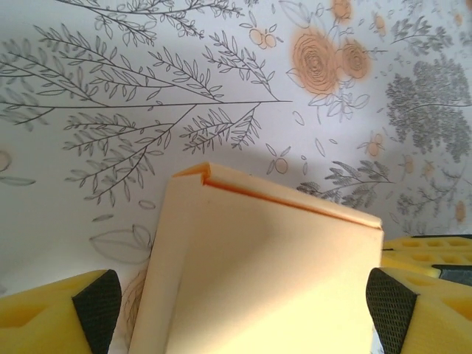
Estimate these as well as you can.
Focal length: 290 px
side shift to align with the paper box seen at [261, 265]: right by 0.7 centimeters
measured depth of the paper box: 11.0 centimeters
